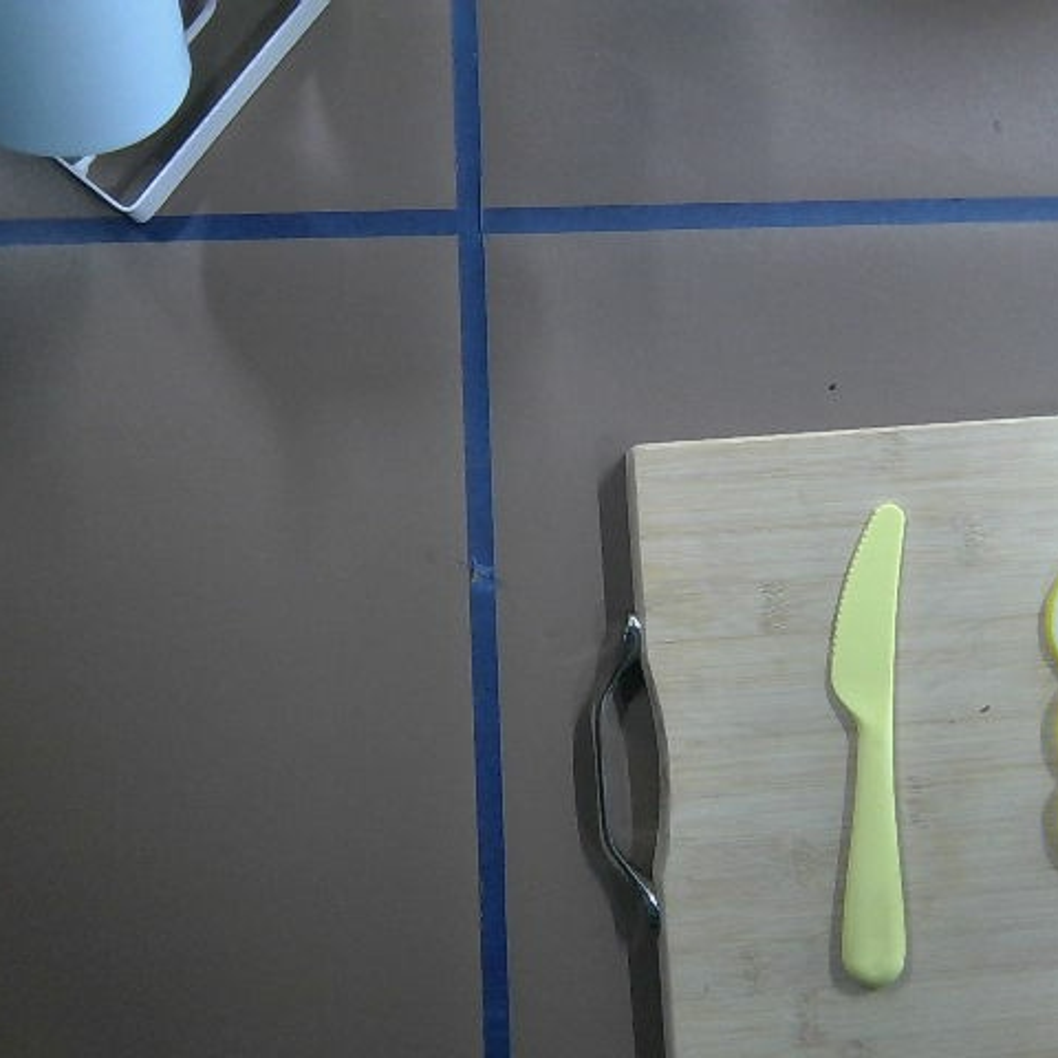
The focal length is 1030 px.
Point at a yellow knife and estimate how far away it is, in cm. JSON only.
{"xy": [862, 638], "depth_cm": 37.4}
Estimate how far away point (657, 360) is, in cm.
38.7
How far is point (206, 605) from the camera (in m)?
0.38
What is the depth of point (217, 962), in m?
0.37
